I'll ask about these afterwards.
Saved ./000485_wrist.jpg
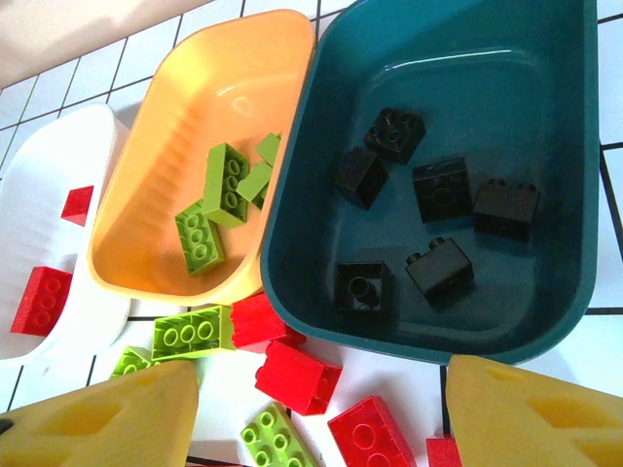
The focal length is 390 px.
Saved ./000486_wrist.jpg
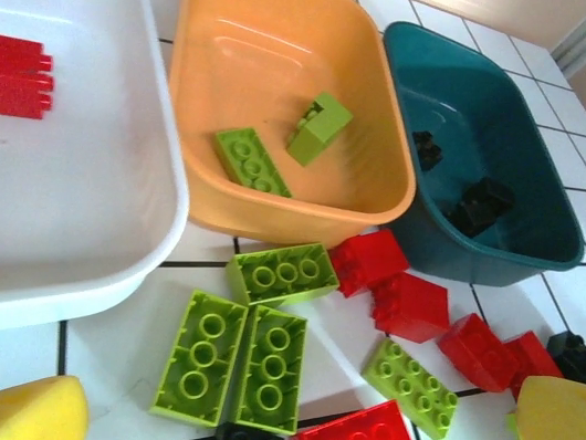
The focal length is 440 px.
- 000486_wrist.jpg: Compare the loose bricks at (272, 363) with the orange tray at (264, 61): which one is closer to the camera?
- Looks like the loose bricks.
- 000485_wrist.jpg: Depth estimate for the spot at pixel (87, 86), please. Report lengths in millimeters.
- I'd say 537 mm.
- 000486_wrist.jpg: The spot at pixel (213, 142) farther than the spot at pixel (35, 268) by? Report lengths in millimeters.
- Around 87 mm deeper.
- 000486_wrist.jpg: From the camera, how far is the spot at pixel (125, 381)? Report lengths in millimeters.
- Close to 216 mm.
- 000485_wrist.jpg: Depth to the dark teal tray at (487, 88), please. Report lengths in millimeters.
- The depth is 276 mm.
